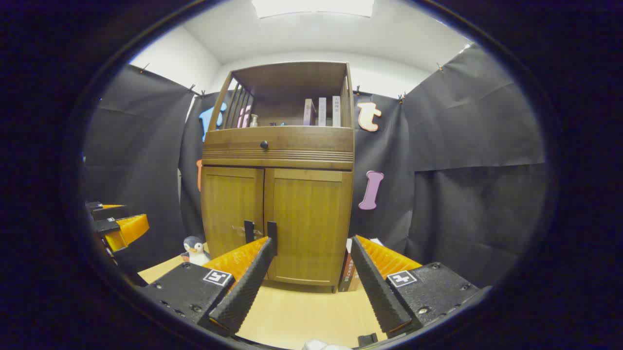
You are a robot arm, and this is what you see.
When the toy penguin located at (195,251) and point (380,225) are compared by distance to the camera, the closer is the toy penguin located at (195,251).
Of point (211,165) and point (402,81), nearest the camera position is point (211,165).
The range offset of point (397,78) beyond point (259,114) is 29.9 cm.
From the viewpoint of this photo, point (329,207) is 39.9 cm away.
Looking through the camera, point (233,156) is about 39.5 cm away.
